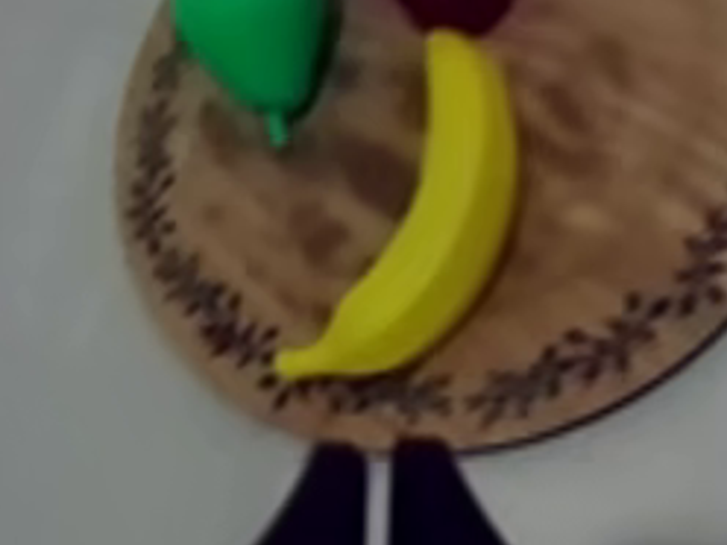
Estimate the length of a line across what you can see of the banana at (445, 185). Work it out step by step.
Physical span ≈ 12.3 cm
Opposite edges: (355, 376), (502, 67)
Apparent span = √((502 - 355)² + (376 - 67)²) = 342 px
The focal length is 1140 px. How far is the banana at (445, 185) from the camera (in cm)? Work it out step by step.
Distance from the camera = focal length · physical span / apparent span = 1140 · 12.3 / 342 = 41.0 cm
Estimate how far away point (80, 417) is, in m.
0.458
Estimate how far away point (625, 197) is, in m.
0.395
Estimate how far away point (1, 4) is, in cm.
57.4
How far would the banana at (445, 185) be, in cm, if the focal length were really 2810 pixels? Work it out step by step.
Distance from the camera = focal length · physical span / apparent span = 2810 · 12.3 / 342 = 101.1 cm
